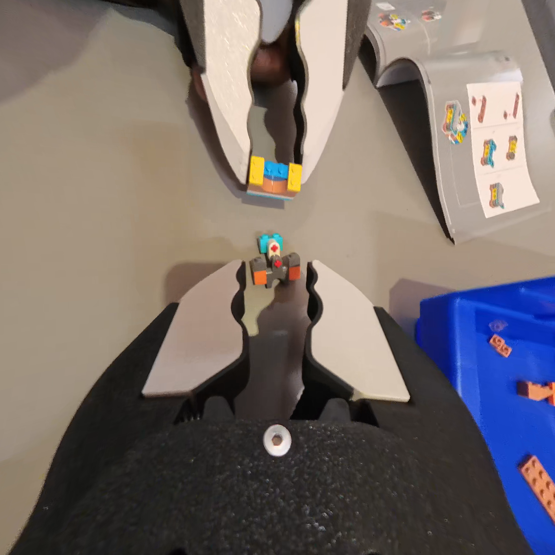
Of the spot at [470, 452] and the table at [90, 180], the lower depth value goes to the spot at [470, 452].
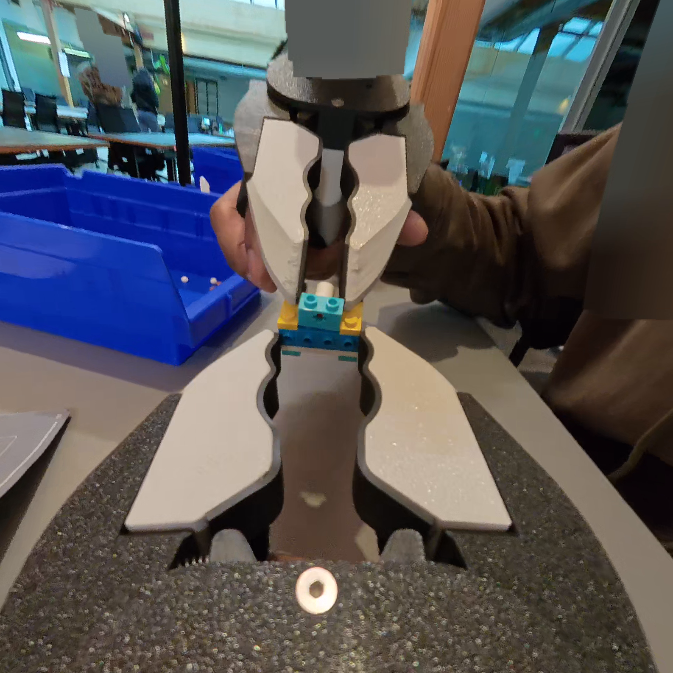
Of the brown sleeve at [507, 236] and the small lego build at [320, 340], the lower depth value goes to the small lego build.
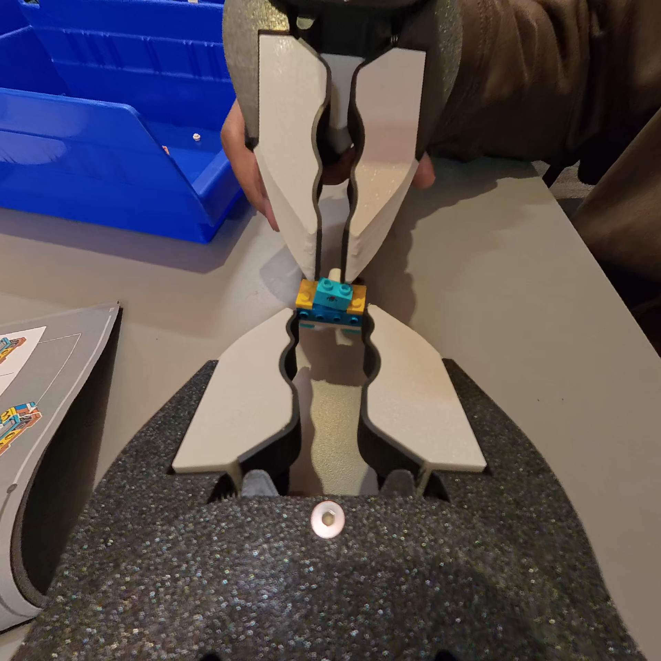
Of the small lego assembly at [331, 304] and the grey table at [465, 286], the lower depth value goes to the small lego assembly.
